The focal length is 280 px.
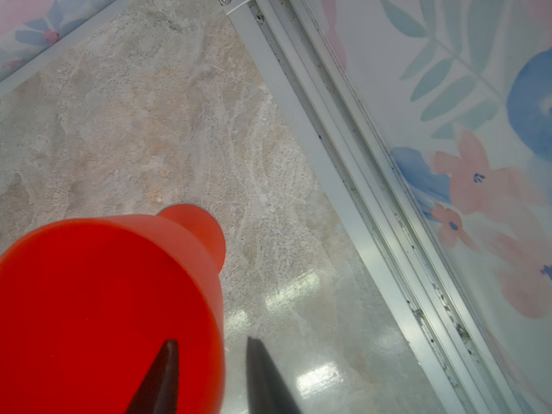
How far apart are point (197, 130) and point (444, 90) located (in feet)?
0.587

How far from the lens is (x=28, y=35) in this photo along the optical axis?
20.1 centimetres

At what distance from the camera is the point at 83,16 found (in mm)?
221

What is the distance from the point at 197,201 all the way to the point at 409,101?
0.611ft

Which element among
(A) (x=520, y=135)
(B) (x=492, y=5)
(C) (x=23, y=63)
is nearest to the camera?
(B) (x=492, y=5)

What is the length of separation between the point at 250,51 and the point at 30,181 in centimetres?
23.6

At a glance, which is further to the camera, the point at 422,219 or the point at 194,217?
the point at 422,219

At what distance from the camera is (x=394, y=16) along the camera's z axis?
8.19 inches

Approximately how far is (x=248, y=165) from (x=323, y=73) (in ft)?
0.361

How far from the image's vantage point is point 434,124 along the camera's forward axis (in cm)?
23.5

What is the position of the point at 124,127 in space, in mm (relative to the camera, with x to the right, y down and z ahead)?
(-137, -68, 224)

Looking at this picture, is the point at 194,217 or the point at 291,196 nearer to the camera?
the point at 194,217

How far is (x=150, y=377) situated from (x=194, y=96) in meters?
0.216

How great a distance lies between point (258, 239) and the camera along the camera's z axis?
248mm

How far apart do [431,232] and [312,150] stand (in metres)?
0.152

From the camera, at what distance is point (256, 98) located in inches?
9.46

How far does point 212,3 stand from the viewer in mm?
230

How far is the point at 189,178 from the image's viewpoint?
0.773 feet

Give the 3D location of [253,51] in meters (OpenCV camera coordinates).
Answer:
(-0.022, -0.134, 0.250)

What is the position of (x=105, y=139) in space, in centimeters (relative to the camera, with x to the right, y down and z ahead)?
(-15.5, -5.8, 22.2)

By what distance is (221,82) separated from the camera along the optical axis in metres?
0.235

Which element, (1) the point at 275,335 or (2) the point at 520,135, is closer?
(2) the point at 520,135

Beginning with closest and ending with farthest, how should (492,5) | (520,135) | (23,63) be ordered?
(492,5), (520,135), (23,63)
